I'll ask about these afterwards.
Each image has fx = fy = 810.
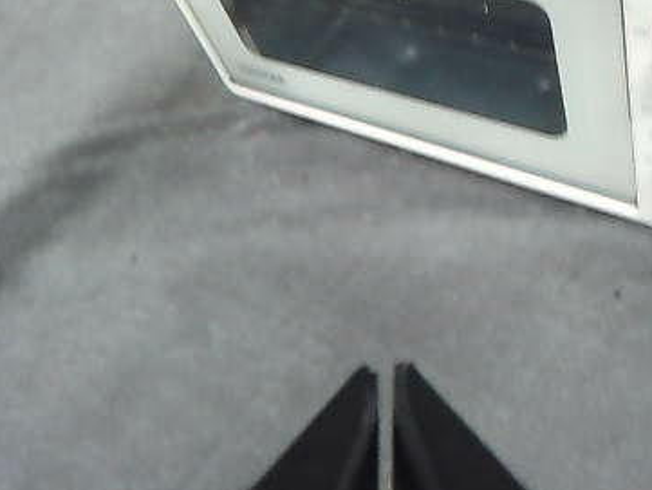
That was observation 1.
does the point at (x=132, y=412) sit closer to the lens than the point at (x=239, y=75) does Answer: yes
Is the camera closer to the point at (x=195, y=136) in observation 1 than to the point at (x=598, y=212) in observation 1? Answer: no
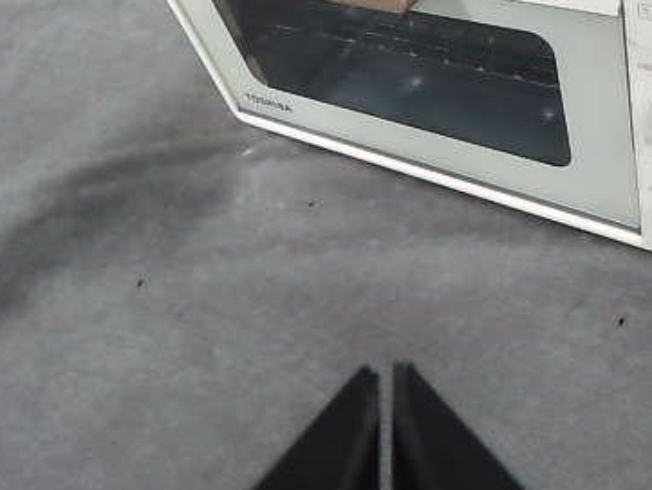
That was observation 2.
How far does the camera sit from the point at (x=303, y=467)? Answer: 9.2 centimeters from the camera.
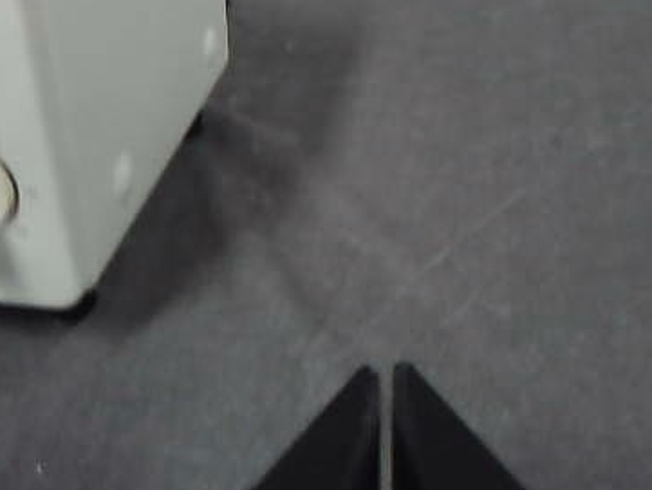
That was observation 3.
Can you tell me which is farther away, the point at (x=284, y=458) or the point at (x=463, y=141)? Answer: The point at (x=463, y=141), it's more distant.
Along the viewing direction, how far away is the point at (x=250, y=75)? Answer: About 49.9 centimeters from the camera.
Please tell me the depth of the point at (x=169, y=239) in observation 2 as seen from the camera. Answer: The camera is 56.2 centimeters from the point at (x=169, y=239) in observation 2.
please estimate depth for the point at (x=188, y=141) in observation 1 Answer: 59.2 centimeters.
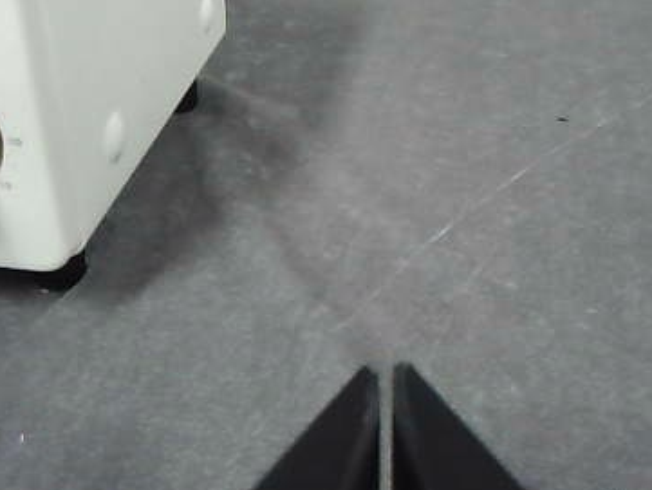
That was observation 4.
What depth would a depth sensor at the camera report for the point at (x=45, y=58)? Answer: Close to 23.9 centimeters.
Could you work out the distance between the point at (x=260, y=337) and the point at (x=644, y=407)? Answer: I'd say 13.4 centimeters.
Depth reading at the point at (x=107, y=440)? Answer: 25.9 centimeters.
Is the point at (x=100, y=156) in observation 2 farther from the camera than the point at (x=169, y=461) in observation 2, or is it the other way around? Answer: The point at (x=100, y=156) in observation 2 is deeper.
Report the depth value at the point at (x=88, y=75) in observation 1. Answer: 68.2 centimeters, roughly.
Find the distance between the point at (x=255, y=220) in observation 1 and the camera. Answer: 52.7 centimeters or so.
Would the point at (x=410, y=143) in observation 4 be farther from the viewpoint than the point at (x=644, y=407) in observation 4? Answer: yes
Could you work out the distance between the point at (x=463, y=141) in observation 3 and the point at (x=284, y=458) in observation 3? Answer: Close to 36.8 centimeters.
